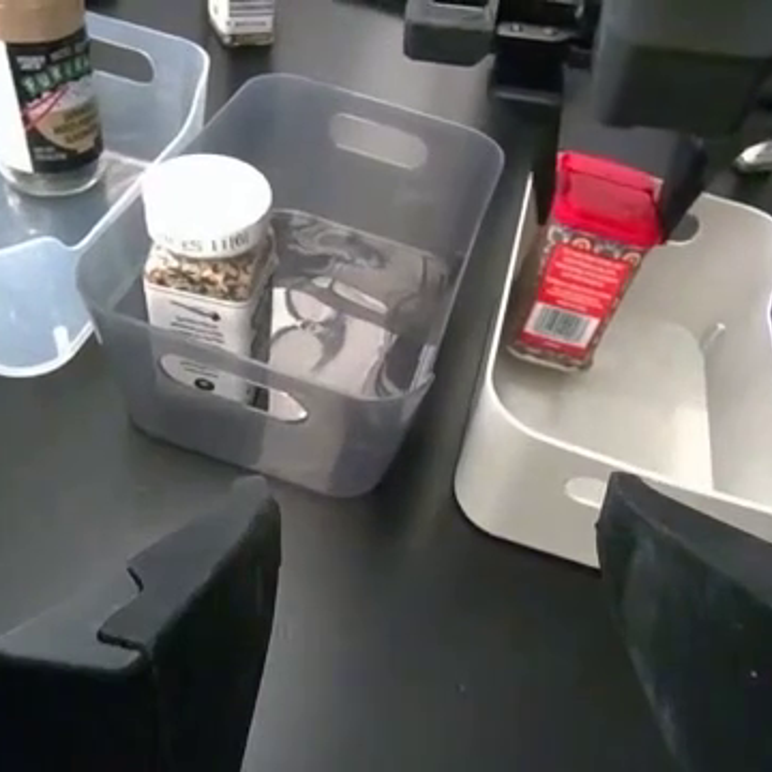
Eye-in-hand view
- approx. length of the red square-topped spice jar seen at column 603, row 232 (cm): 10.2
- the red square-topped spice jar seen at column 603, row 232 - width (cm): 4.6
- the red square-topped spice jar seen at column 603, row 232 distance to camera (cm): 29.5
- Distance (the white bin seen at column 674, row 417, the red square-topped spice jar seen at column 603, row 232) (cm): 13.9
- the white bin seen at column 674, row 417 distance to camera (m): 0.384
